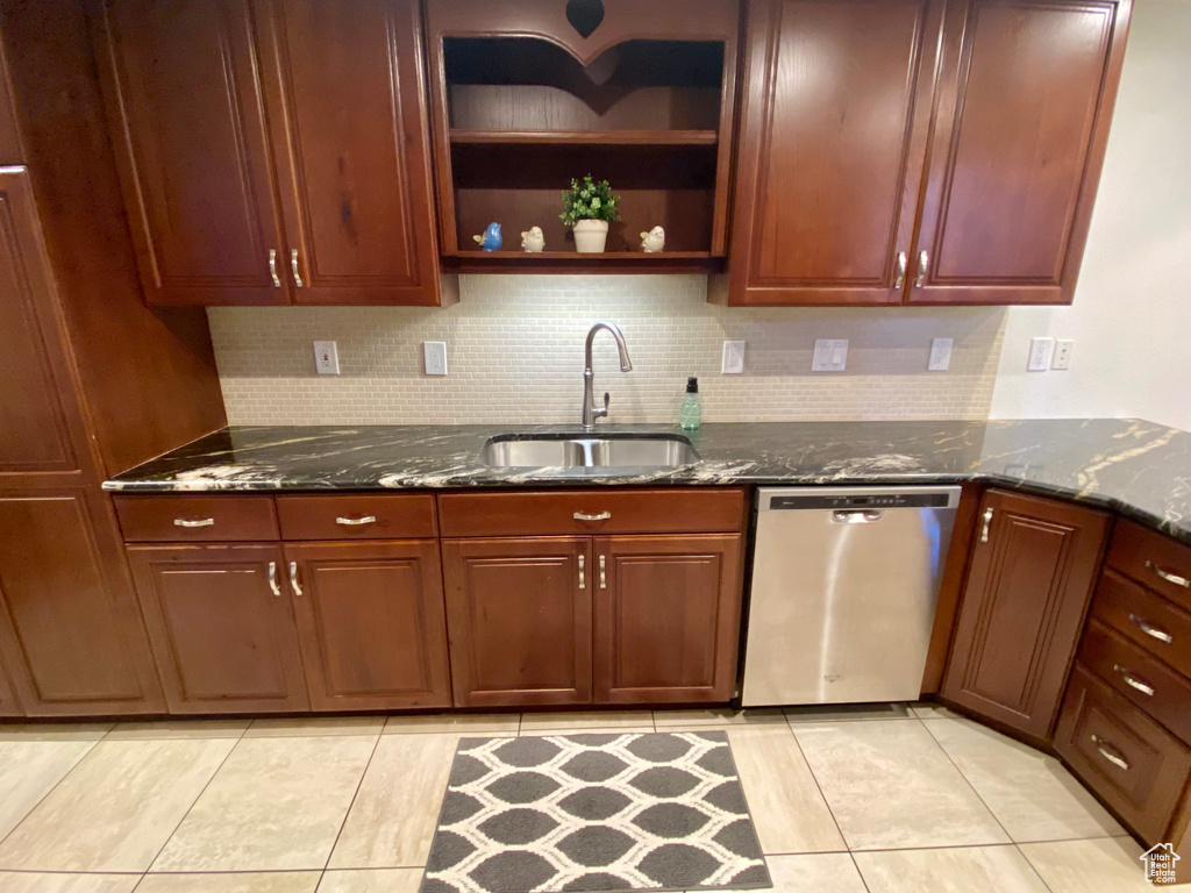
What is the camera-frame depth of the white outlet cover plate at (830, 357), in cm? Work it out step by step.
Edges: (812, 356), (847, 356)
Real size parallel to the image plane ~ 12.7 cm
Apparent size = 847 - 812 = 35 px
Focal length ~ 560 px
Distance from the camera = focal length * real size / apparent size = 560 * 12.7 / 35 = 203.2 cm
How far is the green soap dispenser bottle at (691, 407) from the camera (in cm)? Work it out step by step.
Edges: (690, 376), (690, 431)
Real size parallel to the image plane ~ 19.9 cm
Apparent size = 431 - 376 = 55 px
Distance from the camera = focal length * real size / apparent size = 560 * 19.9 / 55 = 202.6 cm
